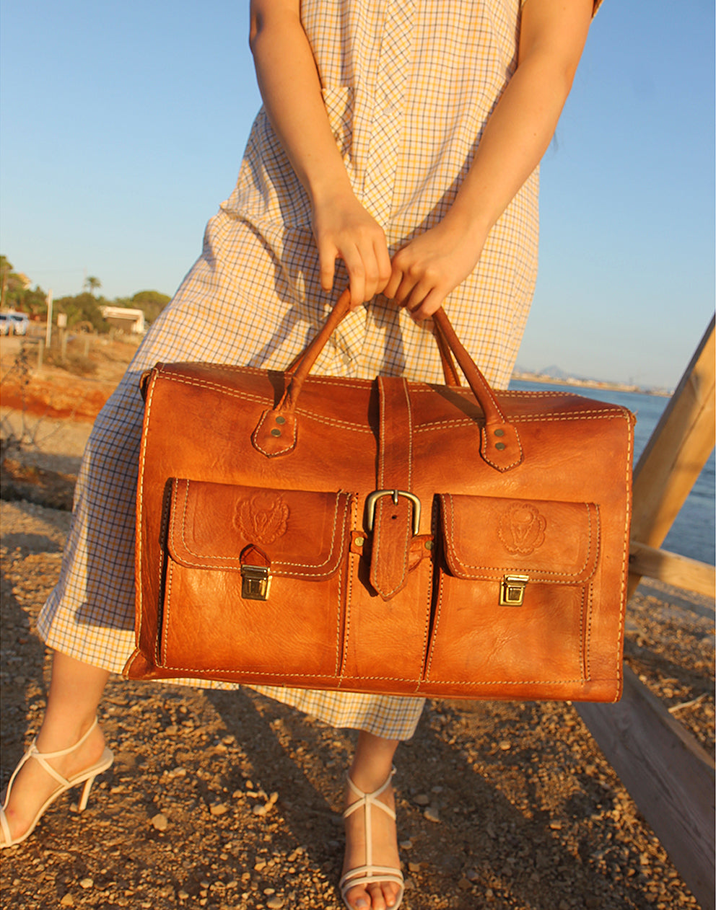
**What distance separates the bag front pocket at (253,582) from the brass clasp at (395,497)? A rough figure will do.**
Roughly 0.17 m.

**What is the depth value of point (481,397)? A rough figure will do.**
Roughly 0.93 m.

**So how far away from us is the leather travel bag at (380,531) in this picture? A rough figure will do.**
Roughly 0.87 m.

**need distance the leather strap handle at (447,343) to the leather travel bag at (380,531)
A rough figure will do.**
Roughly 0.25 m.

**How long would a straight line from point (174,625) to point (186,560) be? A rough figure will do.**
Roughly 0.07 m.

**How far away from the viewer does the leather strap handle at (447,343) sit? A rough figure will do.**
Roughly 0.98 m.

